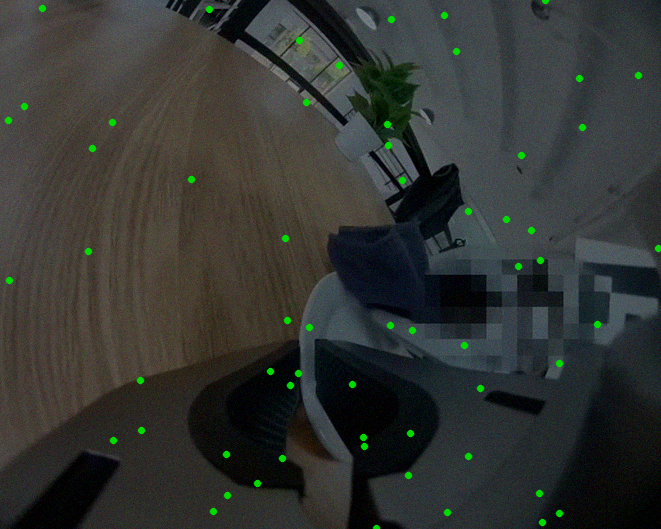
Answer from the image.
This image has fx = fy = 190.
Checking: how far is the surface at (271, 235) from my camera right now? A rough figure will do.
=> Approx. 13 centimeters.
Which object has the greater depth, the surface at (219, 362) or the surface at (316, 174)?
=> The surface at (316, 174).
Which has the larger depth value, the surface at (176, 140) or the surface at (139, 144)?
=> The surface at (176, 140).
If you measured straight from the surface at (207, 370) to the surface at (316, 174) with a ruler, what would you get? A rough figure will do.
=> Approx. 25 centimeters.
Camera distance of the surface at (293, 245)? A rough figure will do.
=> Approx. 15 centimeters.
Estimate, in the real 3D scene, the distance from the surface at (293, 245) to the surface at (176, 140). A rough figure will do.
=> Approx. 12 centimeters.
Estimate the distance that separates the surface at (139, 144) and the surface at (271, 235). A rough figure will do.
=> Approx. 11 centimeters.
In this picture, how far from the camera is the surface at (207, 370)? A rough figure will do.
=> Approx. 6 centimeters.
